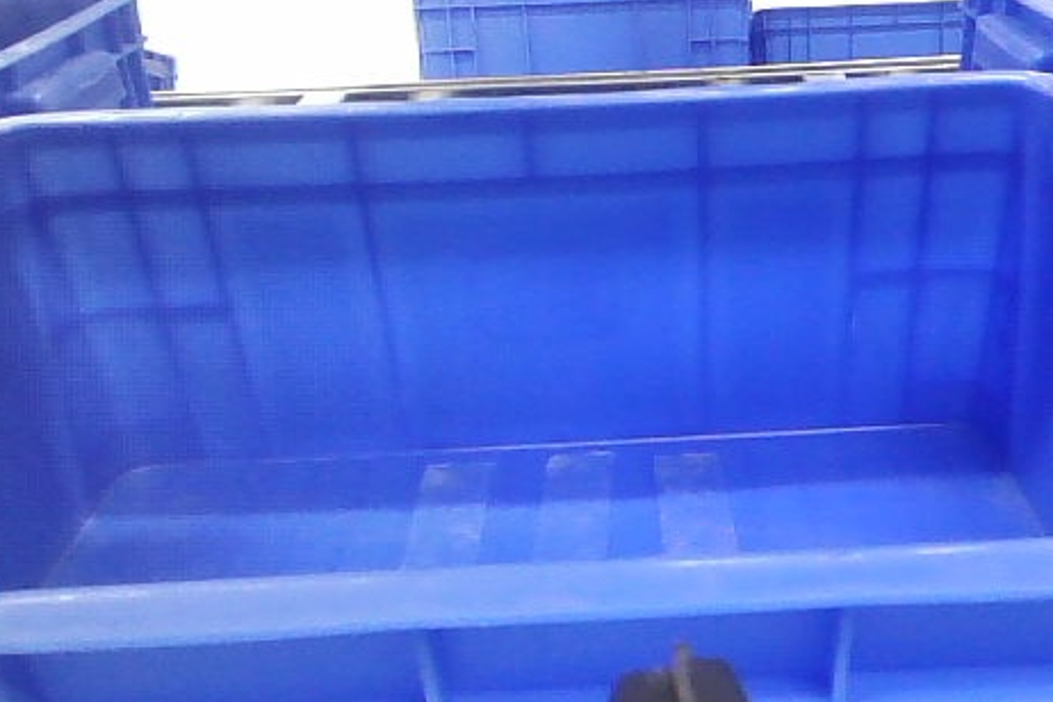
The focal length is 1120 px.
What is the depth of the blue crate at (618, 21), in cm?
139.2
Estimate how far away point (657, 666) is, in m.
0.186
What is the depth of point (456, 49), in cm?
141.0
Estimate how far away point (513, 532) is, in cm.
46.6
